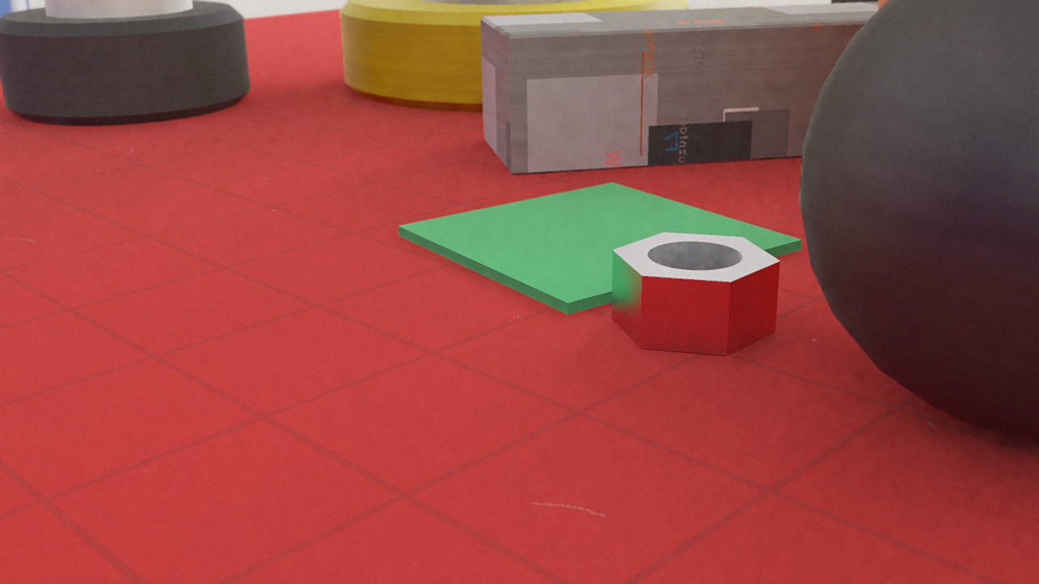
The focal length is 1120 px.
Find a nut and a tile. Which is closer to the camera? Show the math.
Nut: pixel (694, 297), depth ≈ 18.8 cm
Tile: pixel (572, 239), depth ≈ 24.6 cm
Depths: 18.8 < 24.6
Closer: nut
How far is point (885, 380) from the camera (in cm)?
18.0
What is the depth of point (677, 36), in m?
0.31
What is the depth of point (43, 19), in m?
0.39
